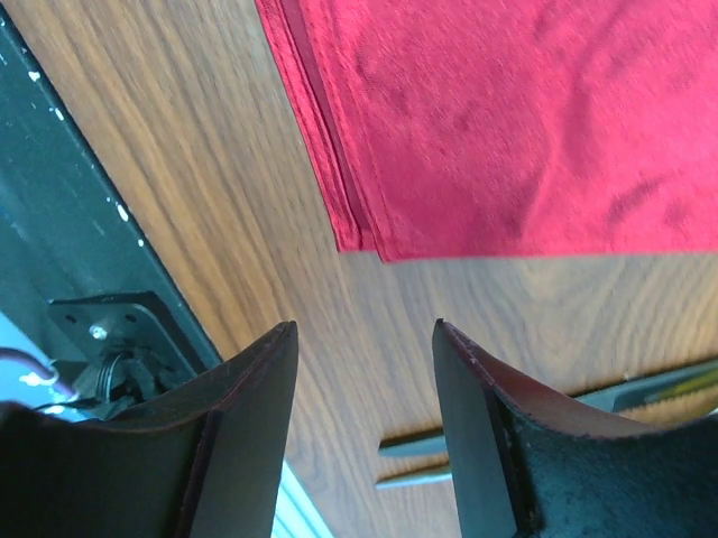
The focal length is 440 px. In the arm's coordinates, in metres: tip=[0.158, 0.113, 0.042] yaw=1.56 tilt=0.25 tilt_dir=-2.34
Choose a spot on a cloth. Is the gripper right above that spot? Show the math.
Cloth: at (472, 128)
Going straight down, the gripper lands at: (381, 260)
Offset right in the picture ≈ 0.028 m
Offset up in the picture ≈ 0.057 m
Picture right, in the arm's axes = (cos(yaw), sin(yaw)) = (cos(1.56), sin(1.56)) = (0.011, 1.000)
Picture up, in the arm's axes = (-sin(yaw), cos(yaw)) = (-1.000, 0.011)
Move = offset right * picture right + offset up * picture up = 0.028 * (0.011, 1.000) + 0.057 * (-1.000, 0.011) = (-0.057, 0.029) m
New position = tip + move = (0.158, 0.113) + (-0.057, 0.029) = (0.101, 0.142) m
Distance to move = sqrt((-0.057)^2 + 0.029^2) = 0.064 m
Lined up (within 0.02 m)? 0.064 >= 0.02, so no
